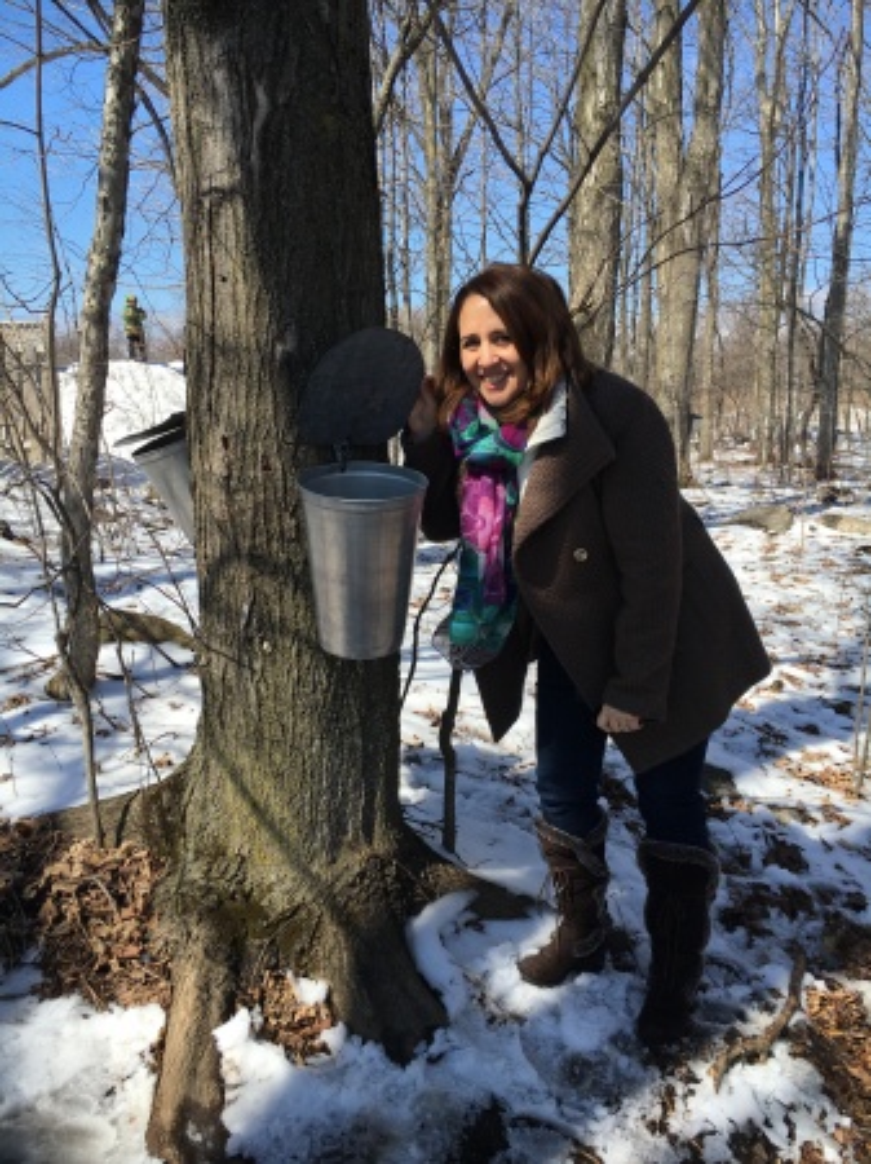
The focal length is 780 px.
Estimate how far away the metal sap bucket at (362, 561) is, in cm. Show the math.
Edges: (367, 462), (337, 658)
Physical size ≈ 38.6 cm
Size in pixels = √((367 - 337)² + (658 - 462)²) = 198 px
Depth = focal length · physical size / size in pixels = 780 · 38.6 / 198 = 152.1 cm
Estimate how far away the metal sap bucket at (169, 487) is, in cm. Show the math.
Edges: (179, 427), (192, 545)
Physical size ≈ 27.5 cm
Size in pixels = √((192 - 179)² + (545 - 427)²) = 119 px
Depth = focal length · physical size / size in pixels = 780 · 27.5 / 119 = 180.3 cm
